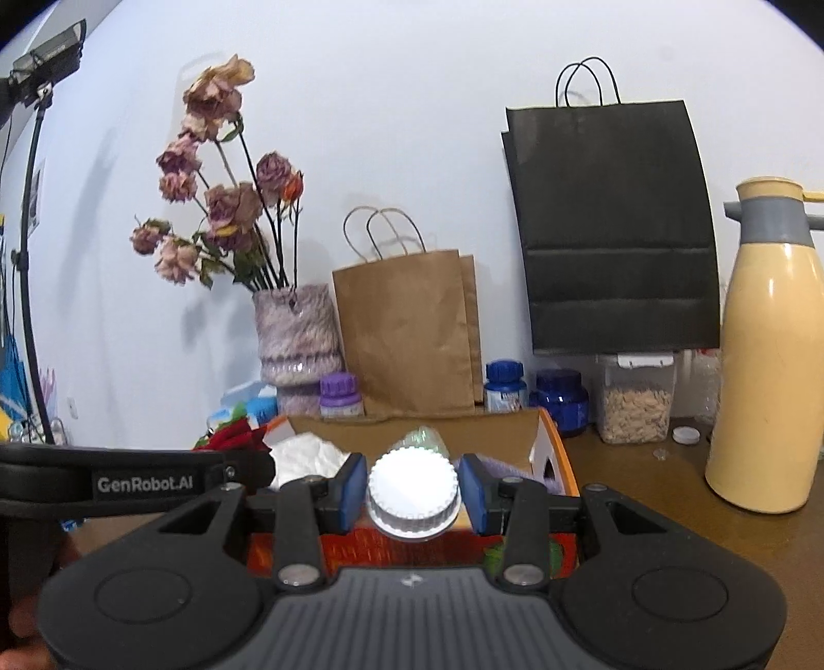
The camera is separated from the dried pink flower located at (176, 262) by 46.2 centimetres.
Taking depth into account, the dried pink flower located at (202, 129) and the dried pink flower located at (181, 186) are 10.8 centimetres apart.
